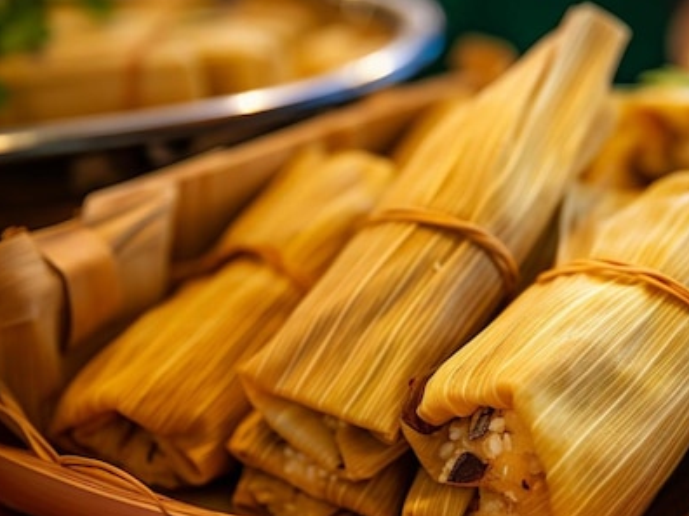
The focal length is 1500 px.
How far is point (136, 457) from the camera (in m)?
0.427
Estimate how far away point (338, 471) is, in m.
0.403
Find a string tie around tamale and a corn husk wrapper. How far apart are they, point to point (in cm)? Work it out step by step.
String tie around tamale: pixel (674, 294), depth ≈ 40.5 cm
Corn husk wrapper: pixel (437, 266), depth ≈ 42.4 cm
Gap in the image plane ≈ 6.5 cm
Depth gap = 42.4 - 40.5 = 1.9 cm
Total distance = √(gap in the image plane² + depth gap²) = √(6.5² + 1.9²) = 6.8 cm
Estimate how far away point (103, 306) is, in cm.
44.9
